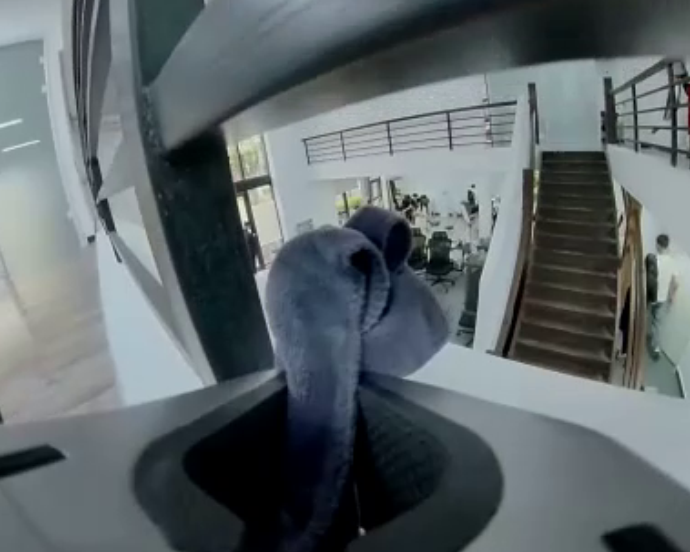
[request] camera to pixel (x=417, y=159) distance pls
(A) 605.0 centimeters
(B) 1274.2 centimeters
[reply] (A)
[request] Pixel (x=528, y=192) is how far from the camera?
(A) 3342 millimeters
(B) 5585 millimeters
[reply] (A)
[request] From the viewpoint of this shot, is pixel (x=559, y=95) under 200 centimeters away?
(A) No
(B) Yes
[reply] (A)
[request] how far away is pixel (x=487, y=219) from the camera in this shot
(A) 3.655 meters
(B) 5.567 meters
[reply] (B)
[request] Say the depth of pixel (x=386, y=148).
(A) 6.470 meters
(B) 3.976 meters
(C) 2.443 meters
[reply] (A)
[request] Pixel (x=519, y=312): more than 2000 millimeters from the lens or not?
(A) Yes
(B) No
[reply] (A)
